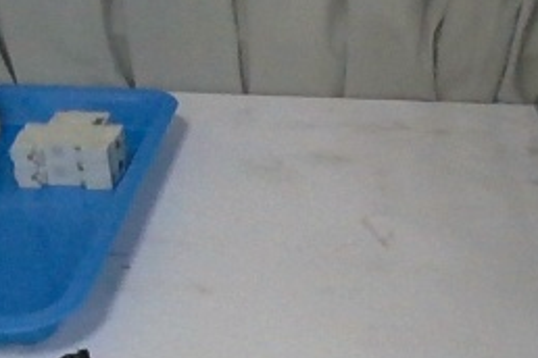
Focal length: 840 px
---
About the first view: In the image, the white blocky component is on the left.
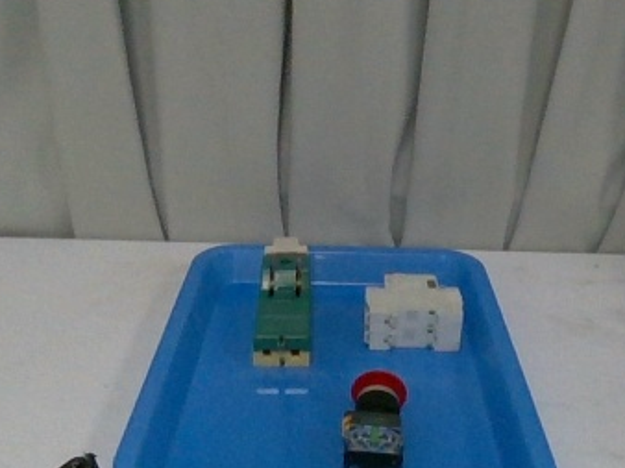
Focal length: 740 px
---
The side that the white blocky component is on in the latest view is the right.
